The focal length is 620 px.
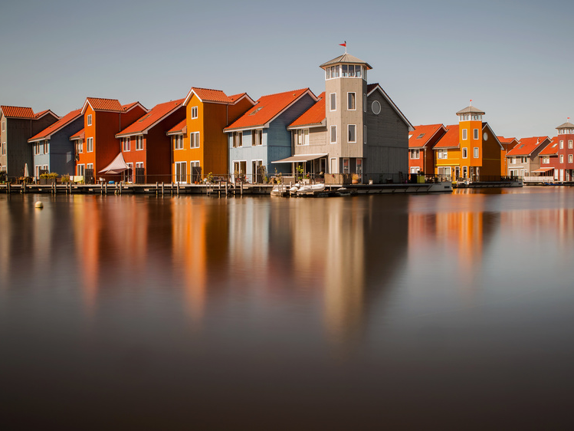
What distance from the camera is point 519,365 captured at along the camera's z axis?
5.99 meters

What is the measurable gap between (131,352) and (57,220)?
2185 centimetres

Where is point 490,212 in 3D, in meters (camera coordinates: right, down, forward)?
(10.20, -0.17, 30.99)

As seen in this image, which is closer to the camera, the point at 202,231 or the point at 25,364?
the point at 25,364

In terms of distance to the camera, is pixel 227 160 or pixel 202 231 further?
pixel 227 160

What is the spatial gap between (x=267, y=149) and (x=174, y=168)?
1329 cm

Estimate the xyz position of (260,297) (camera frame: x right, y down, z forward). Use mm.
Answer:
(-397, 1250, 9563)

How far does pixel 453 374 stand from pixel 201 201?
3937cm

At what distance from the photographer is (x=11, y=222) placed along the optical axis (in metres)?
25.9

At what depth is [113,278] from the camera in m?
11.6

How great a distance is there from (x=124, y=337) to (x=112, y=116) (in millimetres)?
67546

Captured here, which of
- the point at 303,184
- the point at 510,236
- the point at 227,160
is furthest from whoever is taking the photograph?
the point at 227,160

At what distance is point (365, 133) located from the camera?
5591 centimetres

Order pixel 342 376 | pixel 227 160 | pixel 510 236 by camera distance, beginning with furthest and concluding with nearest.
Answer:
pixel 227 160, pixel 510 236, pixel 342 376

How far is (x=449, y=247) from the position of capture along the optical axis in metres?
16.0

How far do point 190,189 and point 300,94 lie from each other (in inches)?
547

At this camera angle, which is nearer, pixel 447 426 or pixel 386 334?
pixel 447 426

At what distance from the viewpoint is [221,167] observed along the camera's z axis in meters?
61.7

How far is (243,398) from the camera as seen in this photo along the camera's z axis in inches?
207

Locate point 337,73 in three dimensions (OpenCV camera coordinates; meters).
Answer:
(4.46, -12.51, 54.70)

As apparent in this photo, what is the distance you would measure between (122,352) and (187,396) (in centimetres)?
161

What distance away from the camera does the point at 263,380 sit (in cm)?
566

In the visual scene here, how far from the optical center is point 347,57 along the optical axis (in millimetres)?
53992
